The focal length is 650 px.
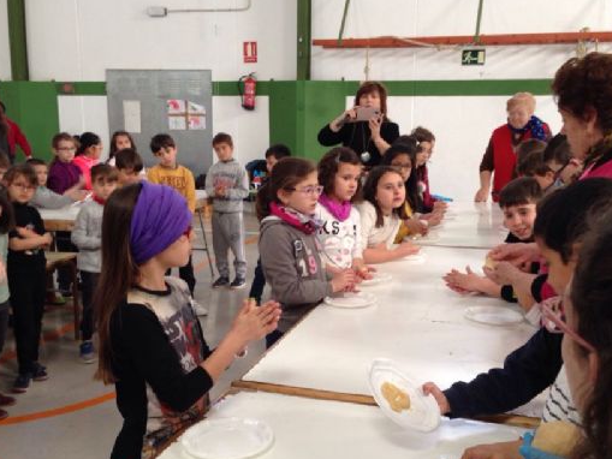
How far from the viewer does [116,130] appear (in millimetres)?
10046

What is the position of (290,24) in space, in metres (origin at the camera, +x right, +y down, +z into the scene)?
(-0.22, -2.88, 9.21)

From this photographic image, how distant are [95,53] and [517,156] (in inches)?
291

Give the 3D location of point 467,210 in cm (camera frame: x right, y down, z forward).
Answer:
(134, -15, 542)

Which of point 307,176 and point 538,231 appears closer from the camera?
point 538,231

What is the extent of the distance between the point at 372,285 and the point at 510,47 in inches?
255

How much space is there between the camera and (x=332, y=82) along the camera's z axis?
357 inches

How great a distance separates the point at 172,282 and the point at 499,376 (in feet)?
3.06

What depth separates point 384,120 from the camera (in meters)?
4.65

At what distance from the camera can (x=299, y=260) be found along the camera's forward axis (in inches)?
104

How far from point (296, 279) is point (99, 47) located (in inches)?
335

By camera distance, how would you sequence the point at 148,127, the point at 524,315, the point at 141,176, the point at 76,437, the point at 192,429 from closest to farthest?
the point at 192,429
the point at 524,315
the point at 76,437
the point at 141,176
the point at 148,127

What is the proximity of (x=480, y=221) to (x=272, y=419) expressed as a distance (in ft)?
11.8

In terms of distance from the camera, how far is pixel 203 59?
9.63m

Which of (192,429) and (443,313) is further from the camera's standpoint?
(443,313)

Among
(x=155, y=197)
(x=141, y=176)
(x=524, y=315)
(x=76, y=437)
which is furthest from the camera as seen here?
(x=141, y=176)

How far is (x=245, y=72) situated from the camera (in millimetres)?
9535

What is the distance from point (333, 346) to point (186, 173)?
3854mm

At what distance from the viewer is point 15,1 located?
9953 millimetres

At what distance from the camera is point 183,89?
32.0ft

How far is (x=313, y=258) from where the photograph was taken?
2.70 m

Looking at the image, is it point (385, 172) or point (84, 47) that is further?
point (84, 47)

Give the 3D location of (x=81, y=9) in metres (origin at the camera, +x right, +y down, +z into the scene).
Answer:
(-3.38, -3.31, 9.91)
